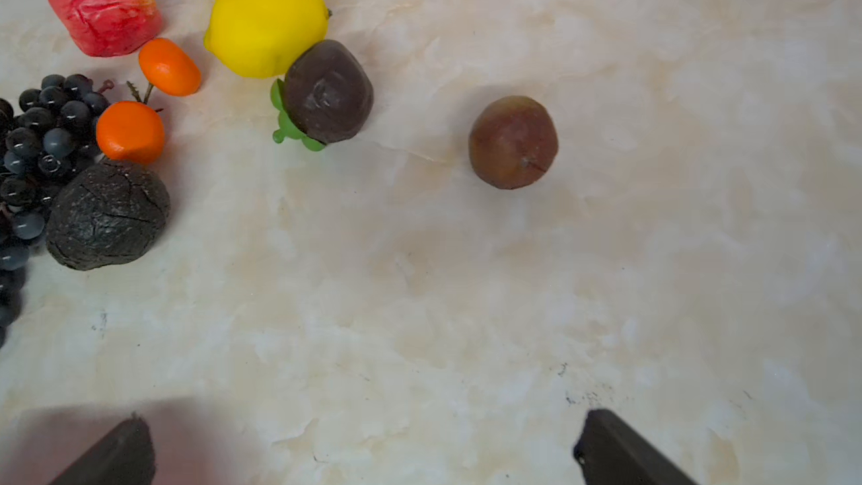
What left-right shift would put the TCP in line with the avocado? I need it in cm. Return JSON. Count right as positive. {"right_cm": -15.2}
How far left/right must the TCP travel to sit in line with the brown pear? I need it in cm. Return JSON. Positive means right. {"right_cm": 8.0}
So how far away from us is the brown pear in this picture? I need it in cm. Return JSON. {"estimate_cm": 24.7}
